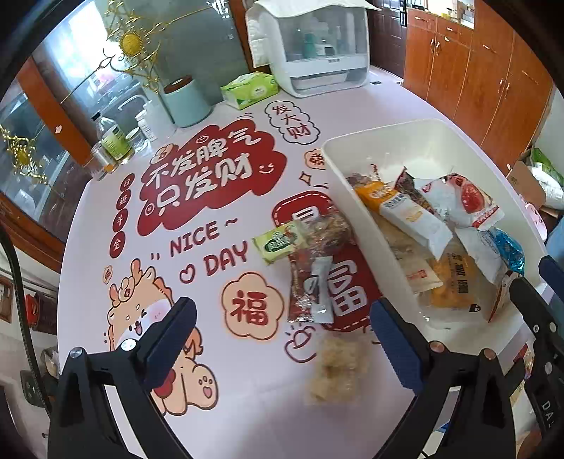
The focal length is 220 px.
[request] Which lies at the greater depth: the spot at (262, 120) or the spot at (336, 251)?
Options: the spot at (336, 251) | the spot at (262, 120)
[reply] the spot at (262, 120)
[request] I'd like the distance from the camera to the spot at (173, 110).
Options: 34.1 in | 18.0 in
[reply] 18.0 in
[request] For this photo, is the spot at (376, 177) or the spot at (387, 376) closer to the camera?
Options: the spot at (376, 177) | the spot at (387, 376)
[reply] the spot at (387, 376)
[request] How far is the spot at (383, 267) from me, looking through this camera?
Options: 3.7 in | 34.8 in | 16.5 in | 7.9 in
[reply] 7.9 in
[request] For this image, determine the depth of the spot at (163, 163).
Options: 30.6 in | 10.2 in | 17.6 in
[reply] 17.6 in
